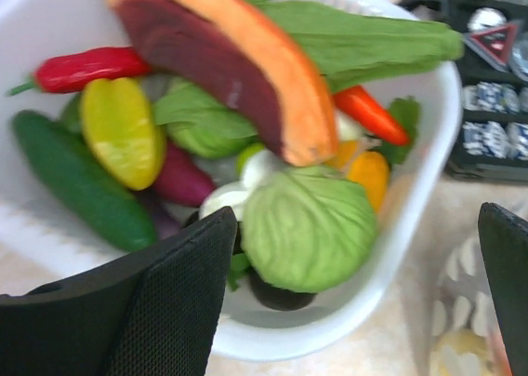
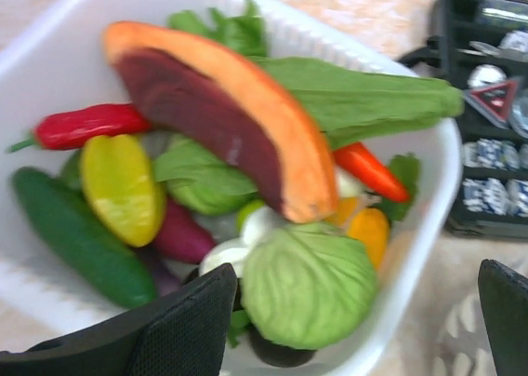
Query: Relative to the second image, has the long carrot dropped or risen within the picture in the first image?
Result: Risen.
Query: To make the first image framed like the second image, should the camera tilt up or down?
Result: Up.
